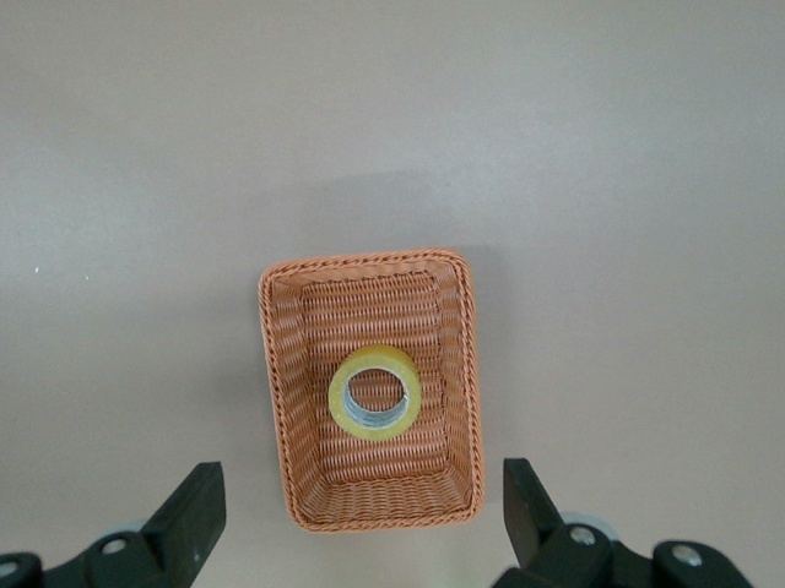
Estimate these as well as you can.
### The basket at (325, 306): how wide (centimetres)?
24.3 centimetres

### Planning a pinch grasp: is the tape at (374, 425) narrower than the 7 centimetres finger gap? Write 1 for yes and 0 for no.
0

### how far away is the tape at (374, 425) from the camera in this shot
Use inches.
23.0 inches

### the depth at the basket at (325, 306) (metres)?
0.601 metres

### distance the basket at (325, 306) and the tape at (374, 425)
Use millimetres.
160 millimetres

